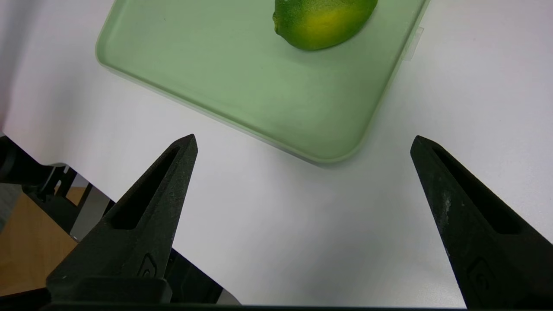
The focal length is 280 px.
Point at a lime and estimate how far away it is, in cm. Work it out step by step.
Position in the image: (324, 21)
Edge pixels: (274, 25), (363, 25)
Size in the image = 363 − 274 = 89 px
Actual size ≈ 7.2 cm
Depth = focal length × actual size ÷ size in the image = 280 × 7.2 ÷ 89 = 22.7 cm
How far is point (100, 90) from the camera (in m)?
0.376
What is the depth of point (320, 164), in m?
0.248
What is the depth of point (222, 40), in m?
0.308
